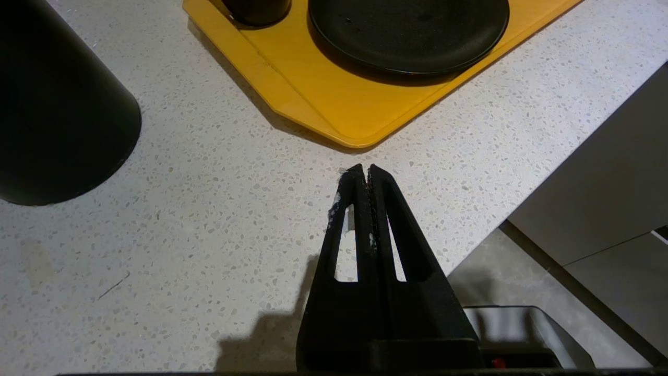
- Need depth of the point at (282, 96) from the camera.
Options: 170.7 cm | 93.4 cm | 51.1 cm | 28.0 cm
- 28.0 cm
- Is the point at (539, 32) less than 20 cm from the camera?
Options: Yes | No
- No
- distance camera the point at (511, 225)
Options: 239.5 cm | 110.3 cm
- 110.3 cm
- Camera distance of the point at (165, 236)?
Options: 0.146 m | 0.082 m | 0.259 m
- 0.259 m
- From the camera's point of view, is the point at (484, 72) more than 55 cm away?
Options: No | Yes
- No
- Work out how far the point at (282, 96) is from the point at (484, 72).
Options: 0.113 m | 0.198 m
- 0.198 m
